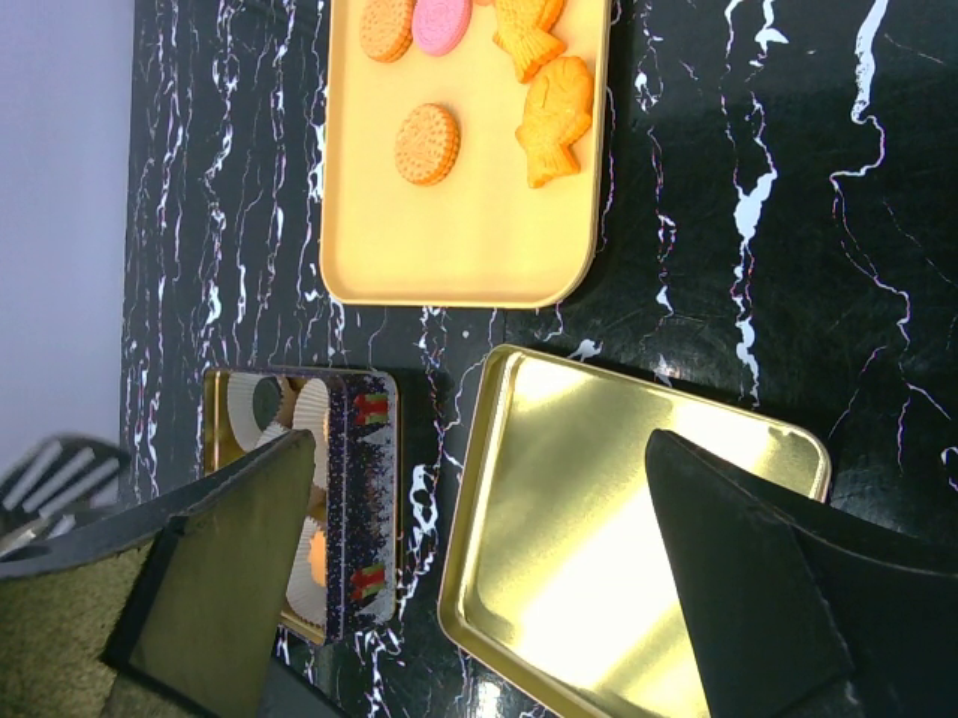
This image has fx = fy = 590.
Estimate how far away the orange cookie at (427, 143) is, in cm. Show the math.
Physical size ≈ 4.7 cm
Edges: (427, 105), (427, 184)
Apparent size = 184 − 105 = 79 px
Distance from the camera = focal length × physical size / apparent size = 590 × 4.7 / 79 = 35.1 cm
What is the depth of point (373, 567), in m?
0.376
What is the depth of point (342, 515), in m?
0.354
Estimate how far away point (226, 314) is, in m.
0.542
